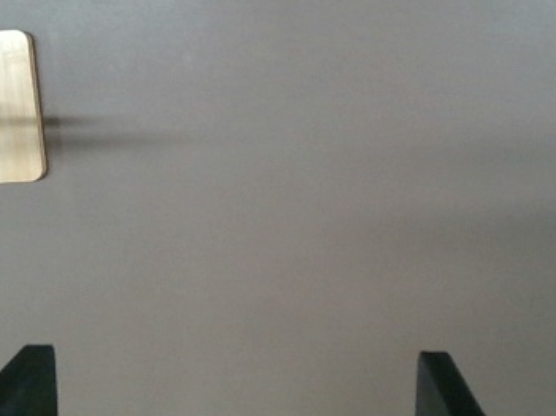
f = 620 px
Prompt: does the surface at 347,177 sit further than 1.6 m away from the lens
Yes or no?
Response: No.

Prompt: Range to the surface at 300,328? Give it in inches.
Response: 27.6 in.

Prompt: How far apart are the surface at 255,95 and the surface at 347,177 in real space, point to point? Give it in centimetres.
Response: 13.2 cm.

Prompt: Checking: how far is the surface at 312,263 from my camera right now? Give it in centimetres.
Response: 68.3 cm.

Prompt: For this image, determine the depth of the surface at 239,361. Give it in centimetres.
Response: 71.2 cm.

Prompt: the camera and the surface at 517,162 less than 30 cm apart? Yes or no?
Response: No.

